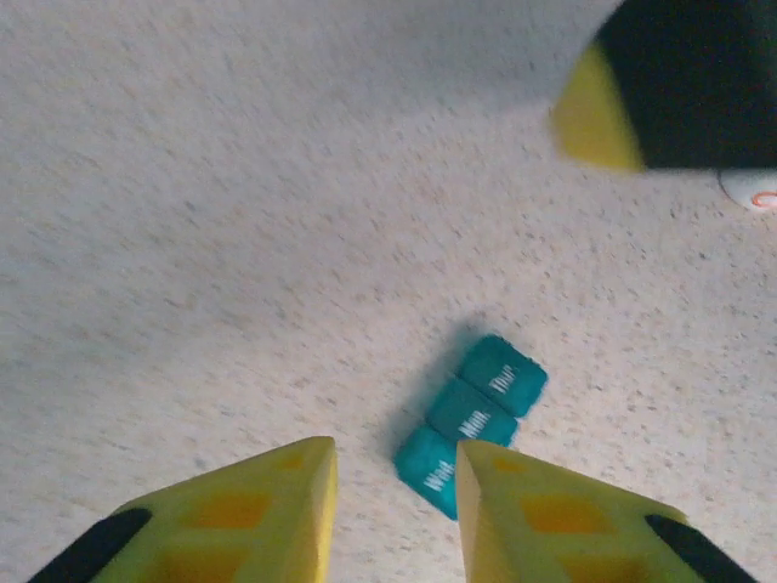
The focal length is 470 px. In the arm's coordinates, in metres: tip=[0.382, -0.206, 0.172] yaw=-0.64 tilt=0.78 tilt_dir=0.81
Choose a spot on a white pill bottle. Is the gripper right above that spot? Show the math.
White pill bottle: pixel (750, 188)
Going straight down, the gripper lands at: (358, 448)
Error right in the image ≈ 0.253 m
Error up in the image ≈ 0.164 m
Image right, in the arm's axes = (cos(yaw), sin(yaw)) = (cos(-0.64), sin(-0.64)) = (0.802, -0.597)
Image up, in the arm's axes = (-sin(yaw), cos(yaw)) = (0.597, 0.802)
Move = error right * image right + error up * image up = 0.253 * (0.802, -0.597) + 0.164 * (0.597, 0.802) = (0.301, -0.020) m
Target = tip + move = (0.382, -0.206) + (0.301, -0.020) = (0.683, -0.226) m
Distance to move = sqrt(0.301^2 + (-0.020)^2) = 0.302 m
Lined up (within 0.02 m)? 0.302 >= 0.02, so no
